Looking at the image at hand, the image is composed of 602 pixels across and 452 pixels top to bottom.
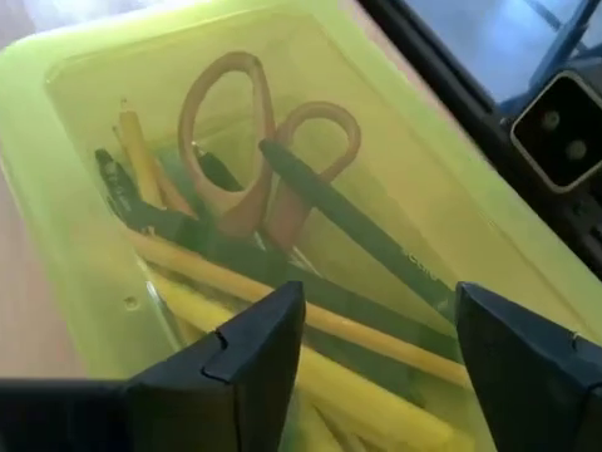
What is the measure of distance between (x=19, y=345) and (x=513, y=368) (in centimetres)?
20.0

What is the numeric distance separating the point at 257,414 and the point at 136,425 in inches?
1.37

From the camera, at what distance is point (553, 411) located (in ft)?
0.201

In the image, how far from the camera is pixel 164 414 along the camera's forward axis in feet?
0.134

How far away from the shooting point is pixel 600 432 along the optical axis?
0.051 m

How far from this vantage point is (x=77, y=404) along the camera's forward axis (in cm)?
3.7

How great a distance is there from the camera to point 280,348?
0.080m

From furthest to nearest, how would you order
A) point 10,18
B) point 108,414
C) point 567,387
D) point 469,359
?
point 10,18, point 469,359, point 567,387, point 108,414

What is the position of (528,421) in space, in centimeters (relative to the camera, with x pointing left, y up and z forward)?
(-4.1, -3.5, 6.9)

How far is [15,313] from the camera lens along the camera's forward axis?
19.1cm

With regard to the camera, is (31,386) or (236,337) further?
(236,337)

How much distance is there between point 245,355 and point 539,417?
0.051m

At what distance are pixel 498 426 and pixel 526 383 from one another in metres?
0.017

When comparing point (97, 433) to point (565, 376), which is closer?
point (97, 433)

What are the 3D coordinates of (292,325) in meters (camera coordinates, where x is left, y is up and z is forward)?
(0.002, -0.022, 0.088)

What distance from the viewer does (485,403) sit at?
85mm

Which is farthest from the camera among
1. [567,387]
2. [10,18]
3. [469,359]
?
[10,18]

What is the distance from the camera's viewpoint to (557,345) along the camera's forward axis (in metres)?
0.066

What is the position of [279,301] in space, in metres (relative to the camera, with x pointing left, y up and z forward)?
(0.005, -0.017, 0.092)

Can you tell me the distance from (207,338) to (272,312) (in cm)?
1.7

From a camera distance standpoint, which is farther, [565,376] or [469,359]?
[469,359]

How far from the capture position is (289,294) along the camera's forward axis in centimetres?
9.6
